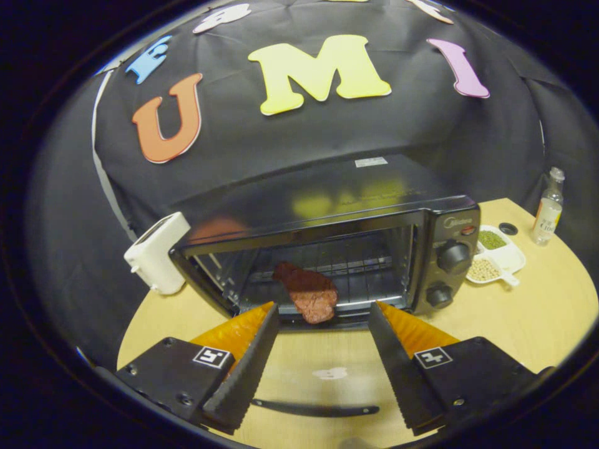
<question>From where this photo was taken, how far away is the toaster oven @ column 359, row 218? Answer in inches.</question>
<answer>The depth is 5.9 inches.</answer>
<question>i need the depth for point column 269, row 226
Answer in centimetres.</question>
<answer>Point column 269, row 226 sits about 18.1 centimetres away.</answer>
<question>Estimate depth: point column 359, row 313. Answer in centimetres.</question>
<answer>The depth is 23.0 centimetres.</answer>
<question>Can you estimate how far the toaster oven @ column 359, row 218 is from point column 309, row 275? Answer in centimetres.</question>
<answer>Best guess: 15.2 centimetres.</answer>
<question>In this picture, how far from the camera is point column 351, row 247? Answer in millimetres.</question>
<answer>I'd say 329 millimetres.</answer>
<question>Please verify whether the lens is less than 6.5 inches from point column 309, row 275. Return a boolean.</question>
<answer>false</answer>
